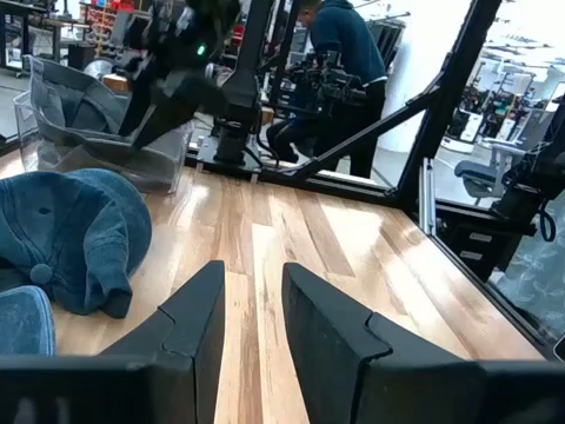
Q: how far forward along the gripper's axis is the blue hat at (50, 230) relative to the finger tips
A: 9.0 inches or so.
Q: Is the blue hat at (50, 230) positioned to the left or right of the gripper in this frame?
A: Looks like left.
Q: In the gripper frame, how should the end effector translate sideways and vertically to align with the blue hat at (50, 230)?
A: It's 6.8 inches to the left and 3.0 inches down.
